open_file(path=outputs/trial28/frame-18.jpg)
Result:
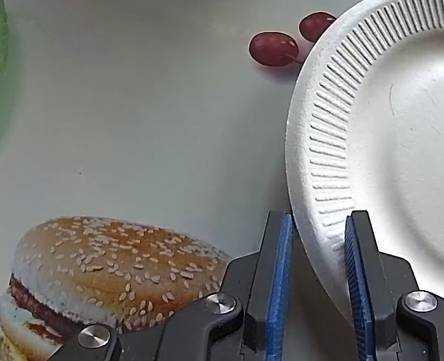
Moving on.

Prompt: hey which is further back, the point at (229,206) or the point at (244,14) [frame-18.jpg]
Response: the point at (244,14)

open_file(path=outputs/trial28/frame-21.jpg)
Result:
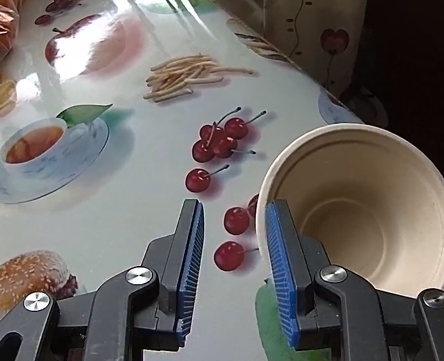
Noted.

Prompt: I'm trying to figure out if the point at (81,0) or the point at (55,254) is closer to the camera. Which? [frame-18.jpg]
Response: the point at (55,254)

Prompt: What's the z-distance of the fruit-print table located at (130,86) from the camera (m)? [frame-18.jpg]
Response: roughly 0.158 m

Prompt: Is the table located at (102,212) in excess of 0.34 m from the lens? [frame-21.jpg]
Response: no

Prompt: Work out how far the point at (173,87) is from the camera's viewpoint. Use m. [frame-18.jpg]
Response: roughly 0.158 m

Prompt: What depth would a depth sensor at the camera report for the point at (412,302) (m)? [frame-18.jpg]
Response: roughly 0.075 m

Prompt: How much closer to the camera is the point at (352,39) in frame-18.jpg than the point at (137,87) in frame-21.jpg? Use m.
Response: 0.128 m

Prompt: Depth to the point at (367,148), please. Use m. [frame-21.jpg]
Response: roughly 0.209 m

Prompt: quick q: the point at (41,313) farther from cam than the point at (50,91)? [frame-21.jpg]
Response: no

